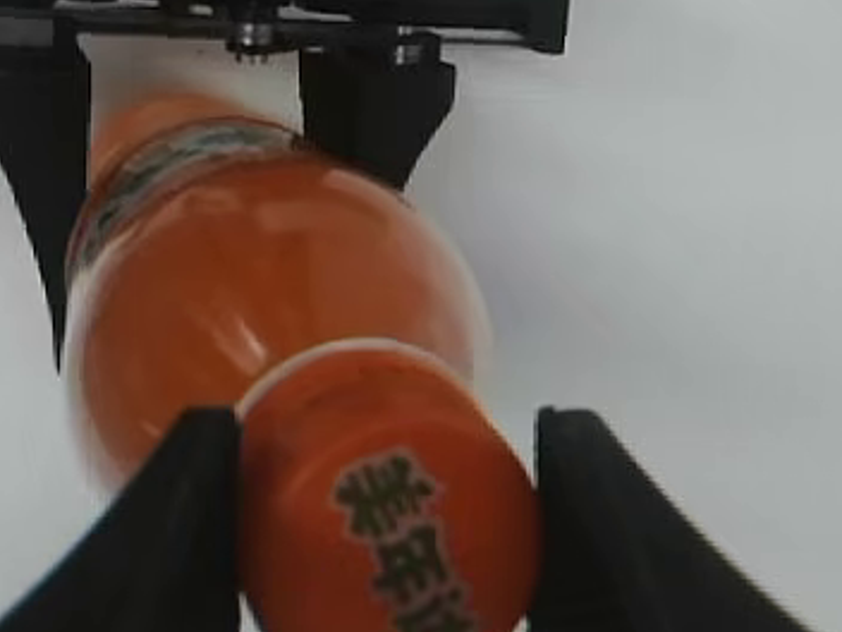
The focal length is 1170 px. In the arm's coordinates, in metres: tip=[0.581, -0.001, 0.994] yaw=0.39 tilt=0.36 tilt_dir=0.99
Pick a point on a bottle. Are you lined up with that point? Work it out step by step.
Bottle: pixel (257, 293)
Spot straight below the gripper: (391, 505)
Gap right in the image ≈ -0.007 m
Gap up in the image ≈ 0.016 m
Image right, in the arm's axes = (cos(yaw), sin(yaw)) = (cos(0.39), sin(0.39)) = (0.925, 0.380)
Image up, in the arm's axes = (-sin(yaw), cos(yaw)) = (-0.380, 0.925)
Move = gap right * image right + gap up * image up = -0.007 * (0.925, 0.380) + 0.016 * (-0.380, 0.925) = (-0.013, 0.012) m
Target = tip + move = (0.581, -0.001) + (-0.013, 0.012) = (0.568, 0.011) m
Length of the move = sqrt((-0.013)^2 + 0.012^2) = 0.018 m
Lined up (within 0.02 m)? 0.018 < 0.02, so yes
